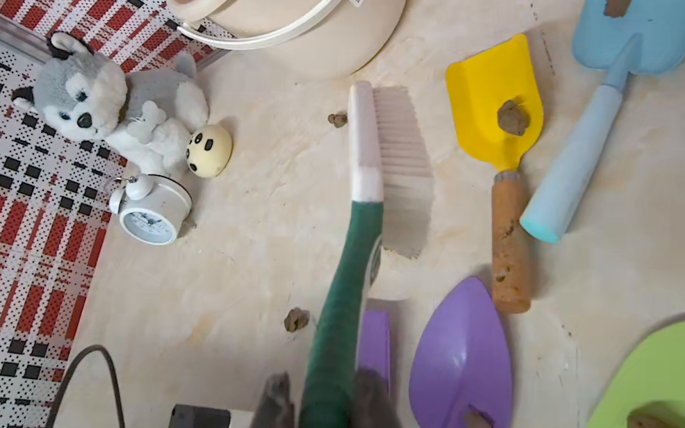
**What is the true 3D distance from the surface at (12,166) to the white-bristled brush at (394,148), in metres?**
0.828m

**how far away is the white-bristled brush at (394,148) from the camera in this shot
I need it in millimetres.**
167mm

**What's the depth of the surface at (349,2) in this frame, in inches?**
16.0in

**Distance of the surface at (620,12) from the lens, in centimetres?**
31.8cm

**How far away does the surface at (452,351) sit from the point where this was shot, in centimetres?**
33.3cm

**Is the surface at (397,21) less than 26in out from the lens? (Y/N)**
Y

